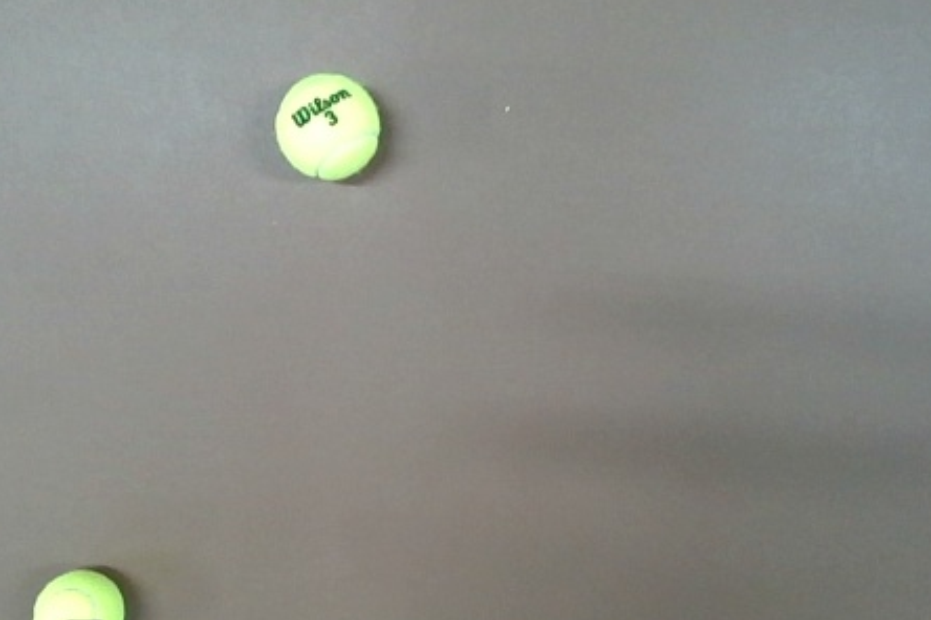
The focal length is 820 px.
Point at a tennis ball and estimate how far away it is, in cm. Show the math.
Location: (330, 126)
Endpoints: (275, 126), (380, 126)
Size in the image = 380 - 275 = 105 px
Real size ≈ 6.8 cm
Depth = focal length × real size / size in the image = 820 × 6.8 / 105 = 53.1 cm
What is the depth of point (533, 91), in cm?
56.1
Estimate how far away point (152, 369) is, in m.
0.62
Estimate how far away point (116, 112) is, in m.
0.58
